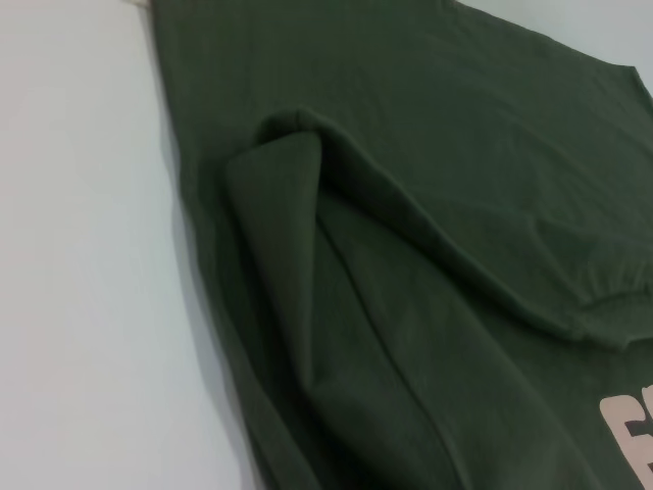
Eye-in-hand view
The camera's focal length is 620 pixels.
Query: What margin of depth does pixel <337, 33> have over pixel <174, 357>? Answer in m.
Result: around 0.170 m
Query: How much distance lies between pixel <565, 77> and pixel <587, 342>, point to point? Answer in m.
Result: around 0.294 m
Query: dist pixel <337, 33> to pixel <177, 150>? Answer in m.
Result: around 0.159 m
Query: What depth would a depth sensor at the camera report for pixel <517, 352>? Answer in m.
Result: around 0.277 m
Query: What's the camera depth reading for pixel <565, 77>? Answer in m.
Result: around 0.524 m
